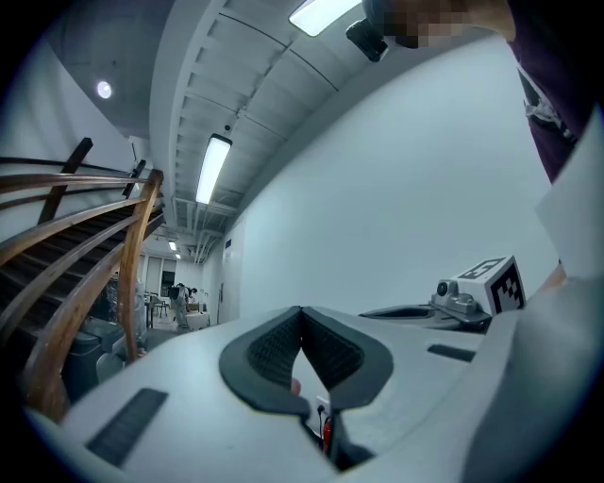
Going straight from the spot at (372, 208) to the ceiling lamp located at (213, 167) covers 155.7 cm.
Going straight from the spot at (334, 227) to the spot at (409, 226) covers 36.7 cm.
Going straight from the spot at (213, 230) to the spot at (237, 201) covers 111.1 cm.
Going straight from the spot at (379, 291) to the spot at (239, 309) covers 162.8 cm.
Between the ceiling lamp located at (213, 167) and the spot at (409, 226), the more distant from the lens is the ceiling lamp located at (213, 167).
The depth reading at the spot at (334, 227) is 75.4 cm.
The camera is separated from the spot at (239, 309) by 155.8 cm.
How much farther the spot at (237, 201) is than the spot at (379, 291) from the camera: 203.1 cm.
